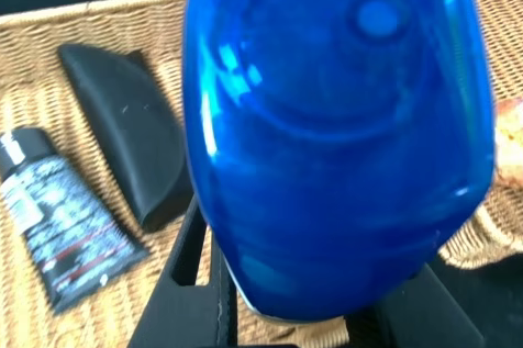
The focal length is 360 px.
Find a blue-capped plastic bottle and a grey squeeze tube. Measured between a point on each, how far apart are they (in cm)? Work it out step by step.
Blue-capped plastic bottle: at (333, 154), depth ≈ 5.1 cm
Grey squeeze tube: at (69, 225), depth ≈ 25.5 cm
Difference across the image ≈ 14.5 cm
Depth difference = 25.5 - 5.1 = 20.4 cm
Total distance = √(difference across the image² + depth difference²) = √(14.5² + 20.4²) = 25.0 cm
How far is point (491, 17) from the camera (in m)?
0.404
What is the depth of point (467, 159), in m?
0.053
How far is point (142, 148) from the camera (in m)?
0.271
